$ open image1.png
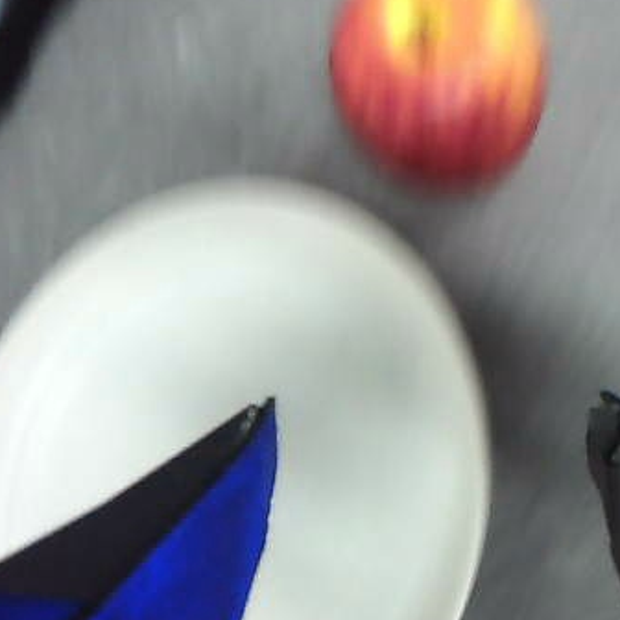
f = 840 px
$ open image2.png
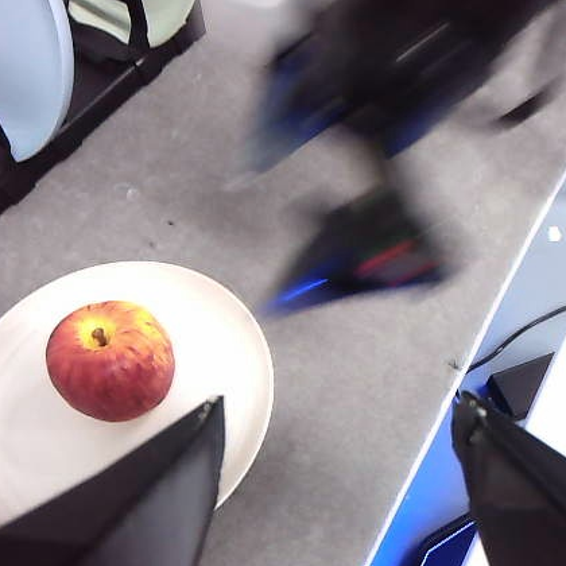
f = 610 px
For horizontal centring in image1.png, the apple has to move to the left.
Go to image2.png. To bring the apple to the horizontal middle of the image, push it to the right.
